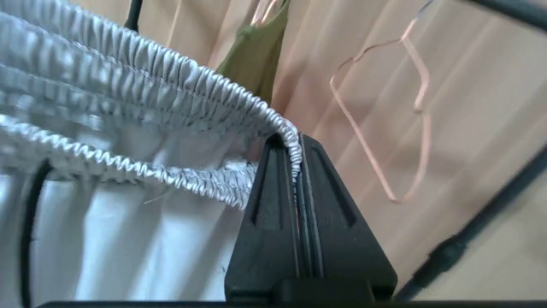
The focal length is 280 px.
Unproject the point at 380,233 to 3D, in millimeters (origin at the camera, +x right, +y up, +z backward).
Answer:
(299, -218, -769)

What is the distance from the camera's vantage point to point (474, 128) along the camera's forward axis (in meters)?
0.62

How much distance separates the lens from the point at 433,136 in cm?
65.3

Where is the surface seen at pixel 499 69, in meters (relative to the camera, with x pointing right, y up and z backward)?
(0.470, 0.177, -0.569)

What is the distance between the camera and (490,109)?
59.8cm

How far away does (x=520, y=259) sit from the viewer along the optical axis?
26.90 inches

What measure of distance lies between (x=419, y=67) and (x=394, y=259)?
1.709 ft

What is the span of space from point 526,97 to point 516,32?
5.27 inches

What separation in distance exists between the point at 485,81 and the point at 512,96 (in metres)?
0.06

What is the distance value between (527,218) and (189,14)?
98.1cm

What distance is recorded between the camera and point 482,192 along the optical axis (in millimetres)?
662

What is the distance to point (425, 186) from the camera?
2.274 ft

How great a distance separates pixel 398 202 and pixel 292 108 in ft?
1.21

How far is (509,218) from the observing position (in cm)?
66.2

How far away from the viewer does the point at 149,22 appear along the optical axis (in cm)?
78.3

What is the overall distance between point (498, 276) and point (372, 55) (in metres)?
0.66

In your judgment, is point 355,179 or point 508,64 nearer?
point 508,64

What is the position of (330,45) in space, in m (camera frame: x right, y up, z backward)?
(0.135, 0.258, -0.653)

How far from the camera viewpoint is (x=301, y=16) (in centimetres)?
65.0
